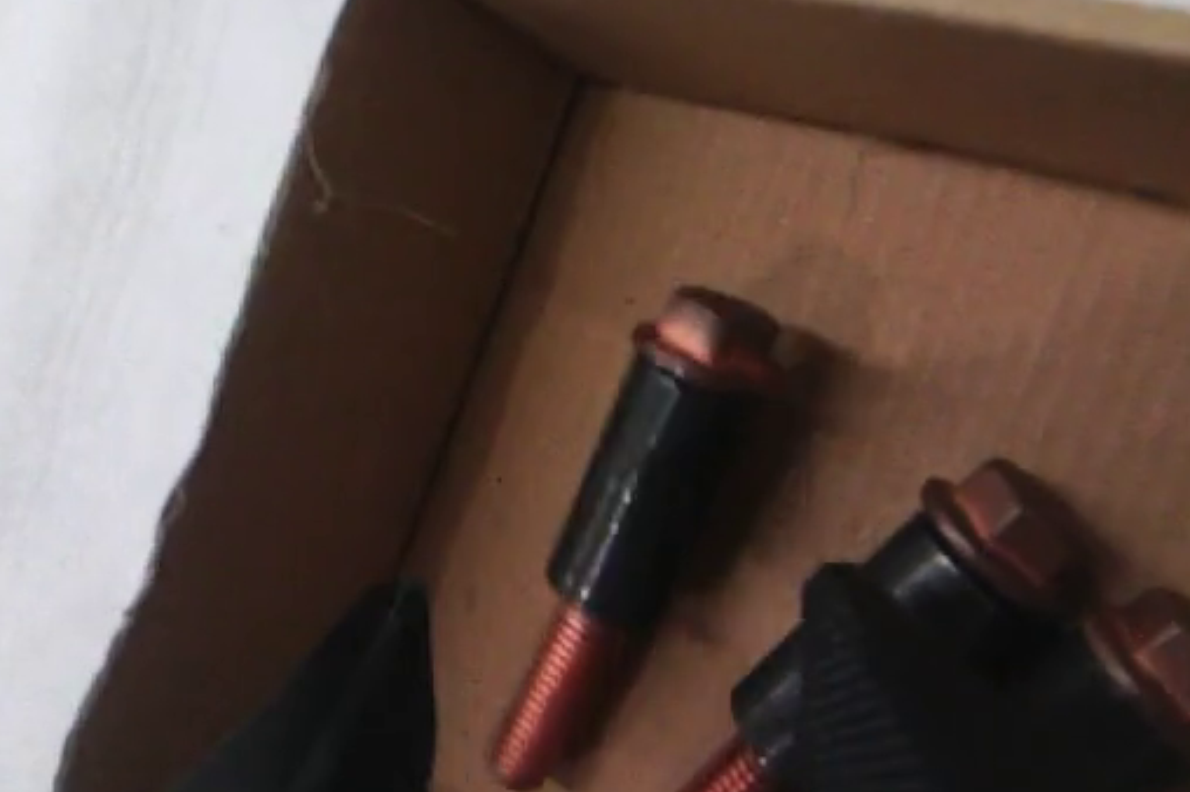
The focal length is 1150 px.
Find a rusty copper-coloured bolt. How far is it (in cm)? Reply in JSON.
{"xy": [699, 380], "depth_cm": 14.7}
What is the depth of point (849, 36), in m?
0.121
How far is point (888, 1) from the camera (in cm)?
10.9
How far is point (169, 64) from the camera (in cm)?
24.2
